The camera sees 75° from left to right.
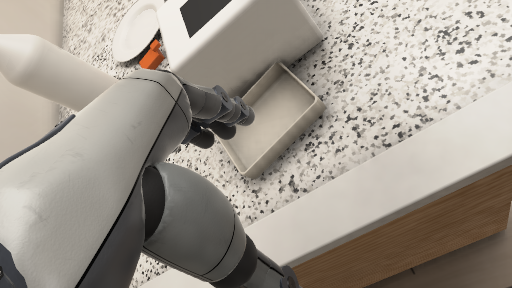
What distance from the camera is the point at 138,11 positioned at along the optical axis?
0.801 meters

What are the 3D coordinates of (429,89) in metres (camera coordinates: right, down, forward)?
(0.191, -0.060, 0.369)

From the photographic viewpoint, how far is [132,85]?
0.389 feet

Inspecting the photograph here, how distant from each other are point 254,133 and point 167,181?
38.8 centimetres

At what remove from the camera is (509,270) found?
967 millimetres

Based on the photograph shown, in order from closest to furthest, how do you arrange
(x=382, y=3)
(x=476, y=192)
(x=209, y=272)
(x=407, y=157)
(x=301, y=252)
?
(x=209, y=272)
(x=407, y=157)
(x=301, y=252)
(x=382, y=3)
(x=476, y=192)

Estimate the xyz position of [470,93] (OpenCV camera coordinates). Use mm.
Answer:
(220, -52, 344)

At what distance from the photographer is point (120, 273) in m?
0.079

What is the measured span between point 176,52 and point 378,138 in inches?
10.72

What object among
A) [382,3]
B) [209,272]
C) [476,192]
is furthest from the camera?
[476,192]

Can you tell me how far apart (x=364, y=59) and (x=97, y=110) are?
38.5cm

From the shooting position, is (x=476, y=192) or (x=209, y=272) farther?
(x=476, y=192)

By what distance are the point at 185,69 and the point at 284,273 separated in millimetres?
341

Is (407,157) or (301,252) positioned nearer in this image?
(407,157)

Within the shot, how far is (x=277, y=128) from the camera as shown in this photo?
1.521ft

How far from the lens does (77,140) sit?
8.8 cm

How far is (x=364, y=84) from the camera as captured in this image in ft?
1.361

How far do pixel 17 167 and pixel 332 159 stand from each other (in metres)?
0.361

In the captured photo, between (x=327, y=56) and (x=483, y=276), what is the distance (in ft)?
3.081

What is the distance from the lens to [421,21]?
15.75 inches

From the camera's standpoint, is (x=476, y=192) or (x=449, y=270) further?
(x=449, y=270)

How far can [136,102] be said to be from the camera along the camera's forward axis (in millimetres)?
109

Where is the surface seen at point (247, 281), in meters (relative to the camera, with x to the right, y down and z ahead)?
(-0.003, 0.052, 0.126)
